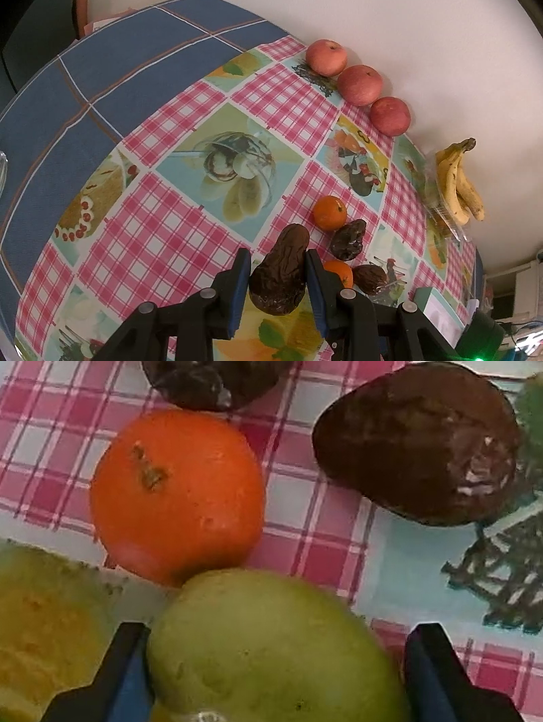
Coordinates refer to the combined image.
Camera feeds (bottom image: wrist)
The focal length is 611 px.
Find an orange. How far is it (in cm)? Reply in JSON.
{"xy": [177, 493], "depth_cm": 12.0}
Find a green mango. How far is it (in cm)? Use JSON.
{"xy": [279, 675], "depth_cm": 10.0}
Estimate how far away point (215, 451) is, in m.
0.12
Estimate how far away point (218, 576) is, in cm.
11.5
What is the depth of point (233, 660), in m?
0.10
